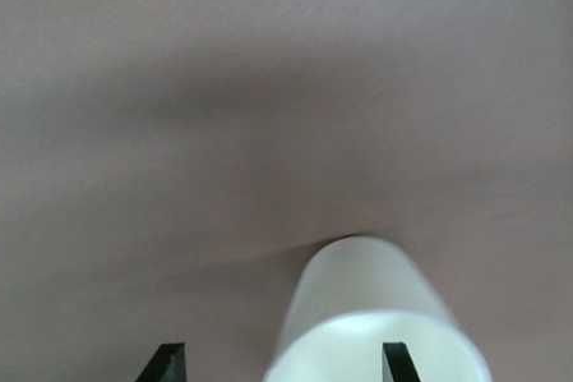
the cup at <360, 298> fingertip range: 3.4cm.
